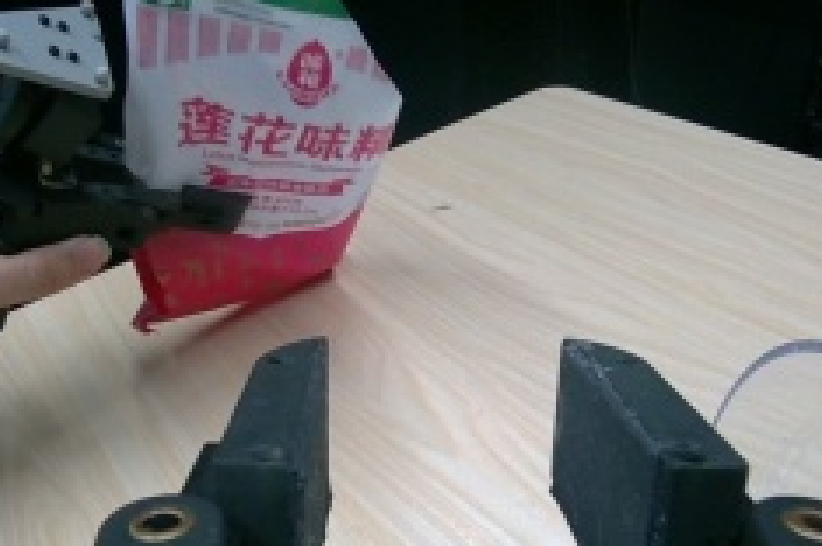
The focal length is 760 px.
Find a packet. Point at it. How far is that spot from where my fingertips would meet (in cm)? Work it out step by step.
Where the fingertips would meet: pixel (440, 397), depth ≈ 11.2 cm
Packet: pixel (260, 99), depth ≈ 34.8 cm
Forward = object depth - fingertip depth = 34.8 - 11.2 = 23.6 cm
Right of the fingertips ≈ -6.4 cm
Down from the fingertips ≈ -12.2 cm
Total distance = sqrt(forward^2 + right^2 + down^2) = sqrt(23.6^2 + (-6.4)^2 + (-12.2)^2) = 27.3 cm
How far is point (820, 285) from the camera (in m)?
0.414
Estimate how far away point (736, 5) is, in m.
1.417
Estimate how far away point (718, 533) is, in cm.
7.3
